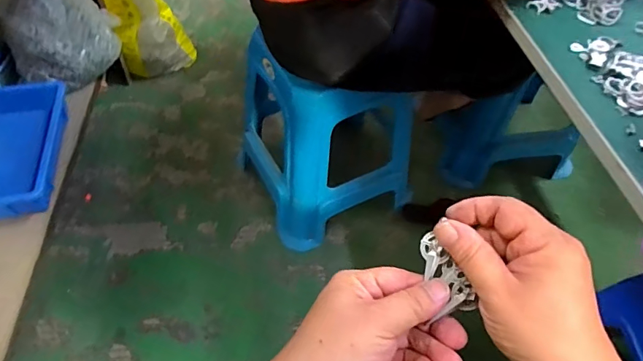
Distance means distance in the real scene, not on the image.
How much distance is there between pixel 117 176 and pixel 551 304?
1308 millimetres

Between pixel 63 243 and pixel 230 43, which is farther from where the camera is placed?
pixel 230 43

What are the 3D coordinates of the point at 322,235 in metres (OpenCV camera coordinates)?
(0.002, 0.145, 1.157)

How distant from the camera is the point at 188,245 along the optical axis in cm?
117.8

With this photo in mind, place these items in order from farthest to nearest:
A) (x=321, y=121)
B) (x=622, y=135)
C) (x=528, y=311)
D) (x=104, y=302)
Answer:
1. (x=104, y=302)
2. (x=321, y=121)
3. (x=622, y=135)
4. (x=528, y=311)

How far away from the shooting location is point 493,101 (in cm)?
117.1

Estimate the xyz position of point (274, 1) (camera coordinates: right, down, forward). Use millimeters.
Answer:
(-77, -296, 719)

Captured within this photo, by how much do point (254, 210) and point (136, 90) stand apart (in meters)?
0.697

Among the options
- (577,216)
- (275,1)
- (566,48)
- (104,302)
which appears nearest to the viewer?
(566,48)

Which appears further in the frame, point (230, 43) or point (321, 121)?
point (230, 43)

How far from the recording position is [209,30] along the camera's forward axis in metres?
1.770

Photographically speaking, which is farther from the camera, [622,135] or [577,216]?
[577,216]

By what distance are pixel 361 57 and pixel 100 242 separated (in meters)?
0.873

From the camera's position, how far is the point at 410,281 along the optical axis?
0.912 ft

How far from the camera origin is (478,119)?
1218mm

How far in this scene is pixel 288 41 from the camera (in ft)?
2.327

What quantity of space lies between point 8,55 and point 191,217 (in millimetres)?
646

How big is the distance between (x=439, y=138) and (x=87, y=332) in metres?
1.078

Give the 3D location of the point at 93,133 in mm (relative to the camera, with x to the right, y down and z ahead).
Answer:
(-738, -151, 1414)

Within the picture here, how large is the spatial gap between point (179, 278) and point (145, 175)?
1.229 ft

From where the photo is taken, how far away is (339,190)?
1.075 metres

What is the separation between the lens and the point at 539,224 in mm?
246

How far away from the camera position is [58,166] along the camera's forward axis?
106.0 cm
